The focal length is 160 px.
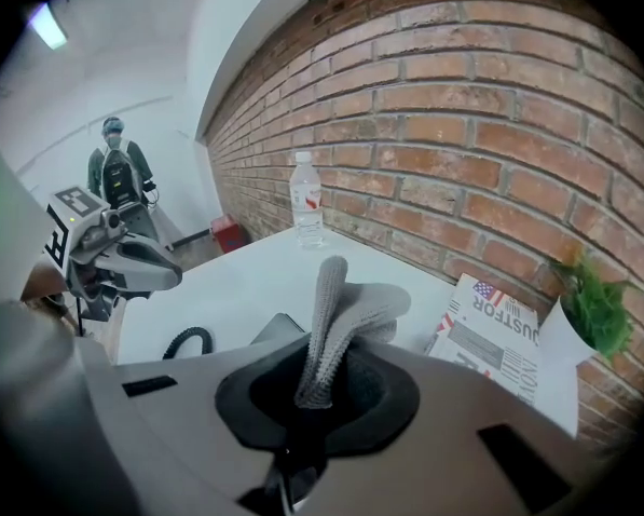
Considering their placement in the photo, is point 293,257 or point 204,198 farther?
point 204,198

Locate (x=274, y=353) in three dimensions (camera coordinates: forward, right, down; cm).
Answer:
(7.4, -2.4, 4.8)

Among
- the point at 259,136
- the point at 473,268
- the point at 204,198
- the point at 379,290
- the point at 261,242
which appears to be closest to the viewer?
the point at 379,290

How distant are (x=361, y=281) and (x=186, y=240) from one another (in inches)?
114.43

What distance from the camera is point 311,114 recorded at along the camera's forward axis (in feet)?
1.191

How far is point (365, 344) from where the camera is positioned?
0.080 meters

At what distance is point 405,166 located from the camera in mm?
266

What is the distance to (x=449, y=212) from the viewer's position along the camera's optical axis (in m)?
0.241

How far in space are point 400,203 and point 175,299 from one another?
1.726 ft

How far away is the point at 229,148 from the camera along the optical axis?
3.184 feet

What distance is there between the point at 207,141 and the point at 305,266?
2359 mm

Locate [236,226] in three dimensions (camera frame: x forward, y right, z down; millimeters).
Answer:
(1201, -682, -252)

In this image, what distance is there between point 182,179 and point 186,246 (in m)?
1.006

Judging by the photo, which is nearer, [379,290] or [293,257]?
[379,290]

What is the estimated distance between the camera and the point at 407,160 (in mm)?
257

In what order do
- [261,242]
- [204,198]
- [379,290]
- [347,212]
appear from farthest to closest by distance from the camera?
[204,198] > [261,242] > [347,212] > [379,290]

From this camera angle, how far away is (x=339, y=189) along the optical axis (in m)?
0.415

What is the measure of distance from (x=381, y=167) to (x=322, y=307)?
0.322 meters

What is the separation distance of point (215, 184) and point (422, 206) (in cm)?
262.9

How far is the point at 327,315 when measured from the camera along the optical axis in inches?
3.94

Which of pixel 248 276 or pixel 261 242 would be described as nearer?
pixel 248 276

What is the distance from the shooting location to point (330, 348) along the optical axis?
0.079 metres

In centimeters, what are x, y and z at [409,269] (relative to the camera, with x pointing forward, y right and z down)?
(33.4, 19.3, 2.6)
